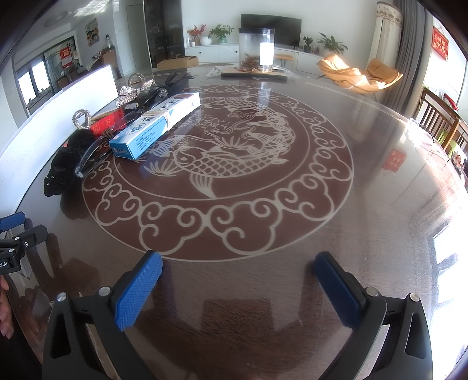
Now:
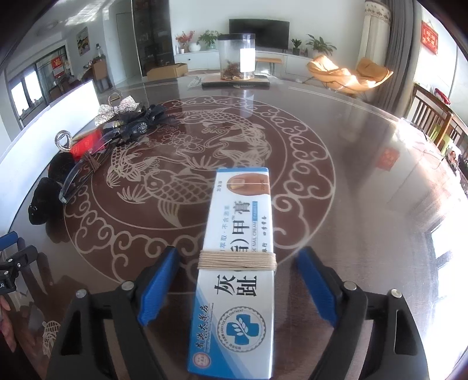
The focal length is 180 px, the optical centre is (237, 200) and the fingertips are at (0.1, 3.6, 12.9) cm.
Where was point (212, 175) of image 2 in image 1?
[242, 154]
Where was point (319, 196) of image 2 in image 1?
[340, 178]
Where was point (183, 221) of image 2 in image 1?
[218, 193]
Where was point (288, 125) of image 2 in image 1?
[308, 116]
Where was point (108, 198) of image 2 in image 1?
[134, 172]
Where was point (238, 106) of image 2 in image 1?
[260, 96]
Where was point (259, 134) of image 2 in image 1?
[282, 121]
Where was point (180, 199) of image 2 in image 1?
[213, 173]
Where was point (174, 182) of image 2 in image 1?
[206, 158]
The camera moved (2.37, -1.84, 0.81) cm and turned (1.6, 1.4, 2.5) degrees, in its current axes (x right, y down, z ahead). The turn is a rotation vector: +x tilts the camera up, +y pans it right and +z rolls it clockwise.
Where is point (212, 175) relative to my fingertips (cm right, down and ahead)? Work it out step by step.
Match in image 1: (242, 154)
Lens distortion: small
With the camera's turn undone = (242, 154) rotated by (-1.6, -1.4, -2.5) degrees = (236, 159)
Parallax in x = 236 - 212 = 24 px
Pixels from centre = 236 - 237 = -1 px
Depth = (focal length × move right - pixels from centre × move ahead) / parallax = (180 × 2.37 - (-1) × 0.81) / 24 = (426.6 - (-0.81)) / 24 = 427.41 / 24 = 17.8 cm
Right of the camera = (x - centre x) × depth / focal length = (212 - 237) × 17.8 / 180 = -2.5 cm
Down from the camera = (y - centre y) × depth / focal length = (175 - 200) × 17.8 / 180 = -2.5 cm
From the fingertips = (right, down, depth) - fingertips = (-2.5, -2.5, 17.8) - (0.1, 3.6, 12.9) = (-2.6, -6.1, 4.9) cm
Between the fingers? no
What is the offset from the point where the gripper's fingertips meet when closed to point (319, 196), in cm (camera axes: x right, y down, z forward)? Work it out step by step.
Match in image 1: (340, 178)
Lens distortion: too large to triangulate
Estimated depth ≈ 15.7 cm
Right of the camera ≈ 7.7 cm
Down from the camera ≈ -0.4 cm
From the fingertips = (right, down, depth) - fingertips = (7.7, -0.4, 15.7) - (0.1, 3.6, 12.9) = (7.6, -4.0, 2.8) cm
Between the fingers? no
